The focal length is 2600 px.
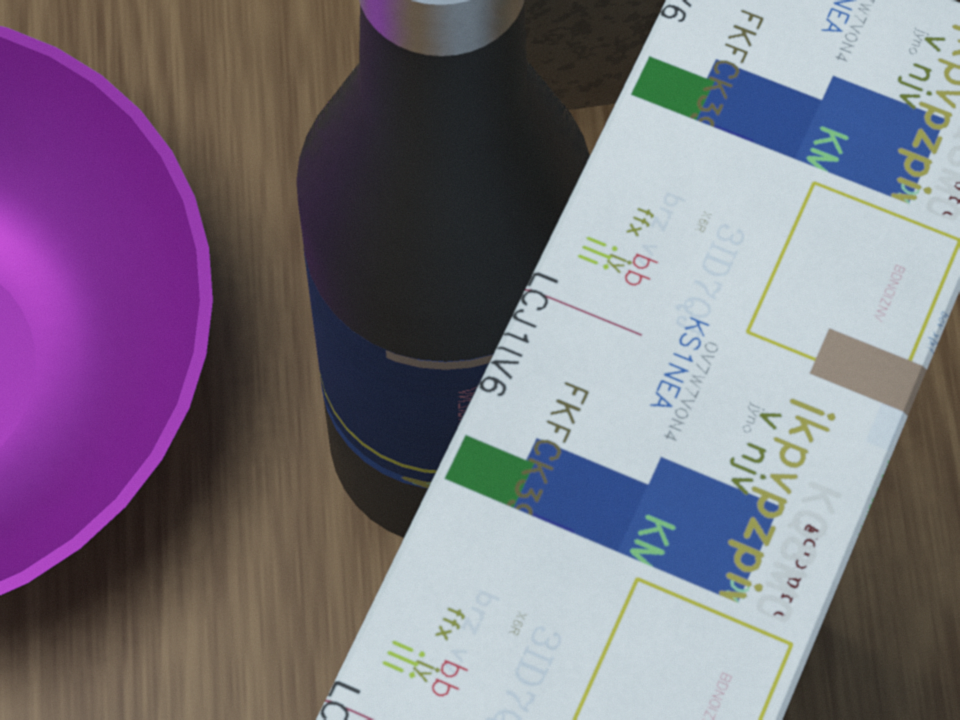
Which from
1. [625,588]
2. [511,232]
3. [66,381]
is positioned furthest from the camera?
[66,381]

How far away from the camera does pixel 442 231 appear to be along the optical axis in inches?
19.55

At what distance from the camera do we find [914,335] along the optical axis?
0.359 m

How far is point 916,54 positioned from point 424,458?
0.233m

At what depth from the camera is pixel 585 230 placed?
1.197 ft

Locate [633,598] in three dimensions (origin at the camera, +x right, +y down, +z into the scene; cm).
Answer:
(2.0, 3.1, 34.3)

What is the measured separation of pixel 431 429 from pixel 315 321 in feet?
0.114

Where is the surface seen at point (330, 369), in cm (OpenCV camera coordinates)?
(-3.3, 0.2, 57.5)

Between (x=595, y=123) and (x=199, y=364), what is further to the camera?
(x=595, y=123)

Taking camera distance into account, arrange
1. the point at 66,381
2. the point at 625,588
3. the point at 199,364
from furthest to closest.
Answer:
the point at 66,381 > the point at 199,364 > the point at 625,588

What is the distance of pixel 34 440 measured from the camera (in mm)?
646

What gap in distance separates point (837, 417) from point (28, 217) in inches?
13.99

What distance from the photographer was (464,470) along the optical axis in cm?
35.0

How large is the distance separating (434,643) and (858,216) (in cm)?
8.6

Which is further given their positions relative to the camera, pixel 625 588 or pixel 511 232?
pixel 511 232

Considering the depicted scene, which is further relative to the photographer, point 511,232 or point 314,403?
point 314,403

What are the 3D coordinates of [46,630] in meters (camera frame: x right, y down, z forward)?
(-0.105, 0.066, 0.631)

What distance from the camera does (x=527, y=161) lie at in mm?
494

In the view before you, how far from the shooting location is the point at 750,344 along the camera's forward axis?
1.174 ft

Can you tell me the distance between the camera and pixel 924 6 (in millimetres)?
379

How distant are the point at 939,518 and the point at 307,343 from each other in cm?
16.4

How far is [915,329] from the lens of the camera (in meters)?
0.359
